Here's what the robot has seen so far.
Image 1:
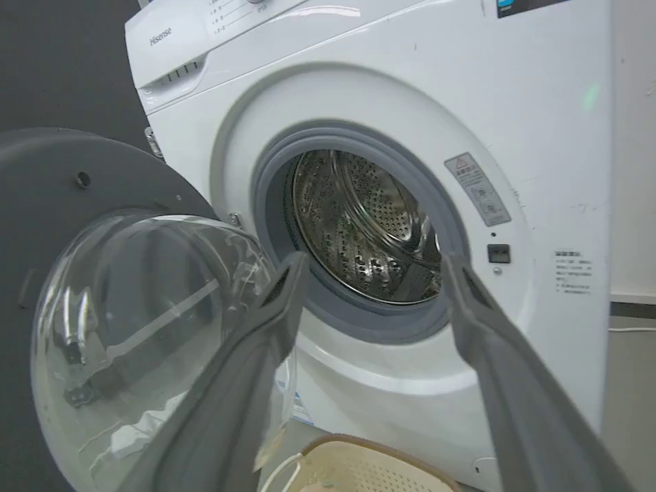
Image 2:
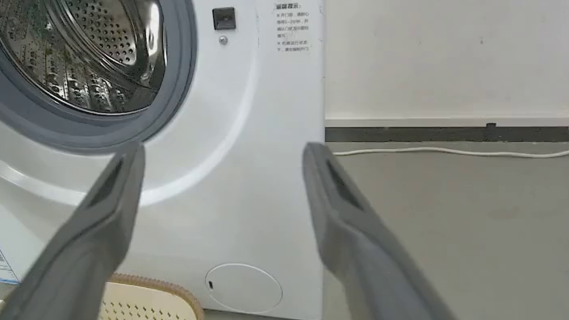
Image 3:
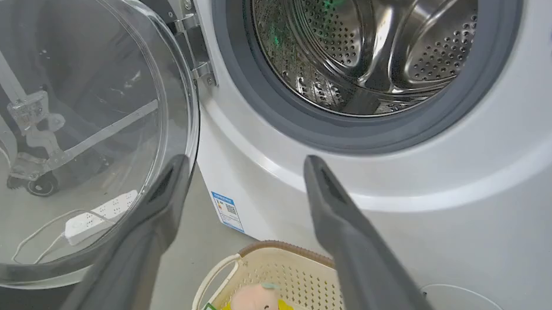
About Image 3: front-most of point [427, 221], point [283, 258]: point [427, 221]
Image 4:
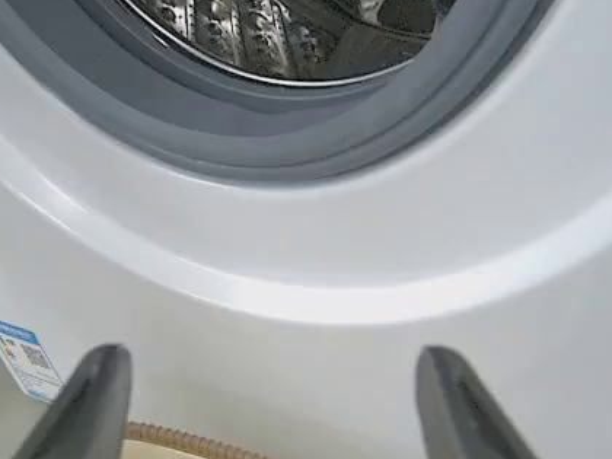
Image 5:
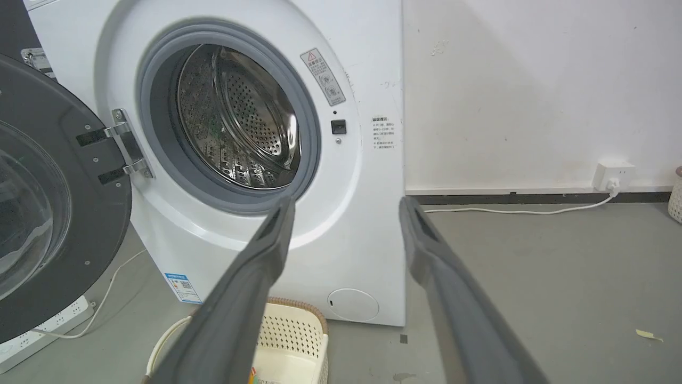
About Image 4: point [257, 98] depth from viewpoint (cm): 42.5
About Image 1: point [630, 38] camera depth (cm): 52.1
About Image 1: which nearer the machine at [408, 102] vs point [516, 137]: point [516, 137]
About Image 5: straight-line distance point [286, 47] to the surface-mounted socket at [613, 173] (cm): 105.9
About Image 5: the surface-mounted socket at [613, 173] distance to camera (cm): 79.5
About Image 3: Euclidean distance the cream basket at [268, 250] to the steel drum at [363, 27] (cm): 52.2
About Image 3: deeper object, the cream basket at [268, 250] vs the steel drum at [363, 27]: steel drum
